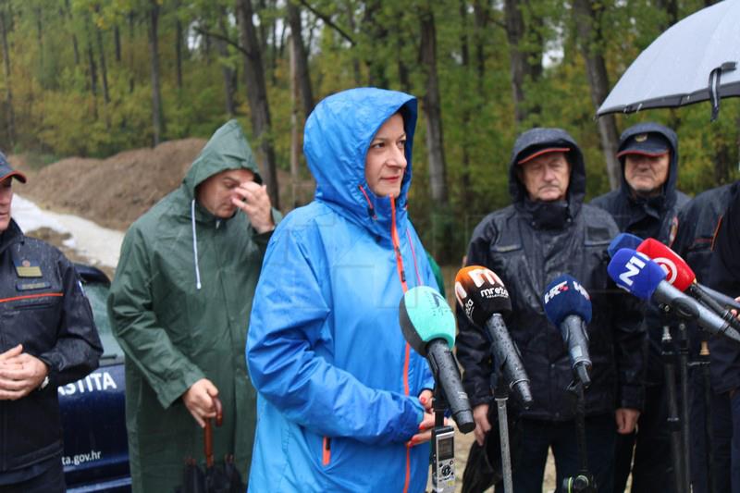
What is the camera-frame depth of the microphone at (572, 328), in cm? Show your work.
Edges: (554, 279), (588, 385)
Real size across the line of sight ~ 36.4 cm
Size in the image = sqrt((588 - 554)**2 + (385 - 279)**2) = 111 px
Focal length ~ 840 px
Distance = focal length * real size / size in the image = 840 * 36.4 / 111 = 275.5 cm
